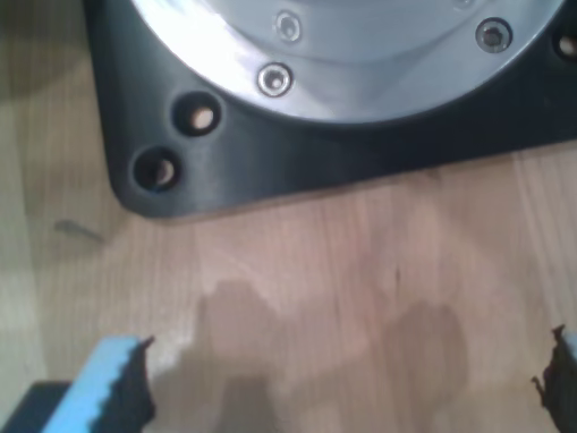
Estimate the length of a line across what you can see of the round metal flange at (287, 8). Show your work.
Physical span ≈ 9.9 cm
Endpoints: (132, 2), (550, 20)
Apparent span = √((550 - 132)² + (20 - 2)²) = 418 px
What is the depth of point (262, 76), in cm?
16.2
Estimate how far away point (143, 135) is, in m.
0.178
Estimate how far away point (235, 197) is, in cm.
17.6
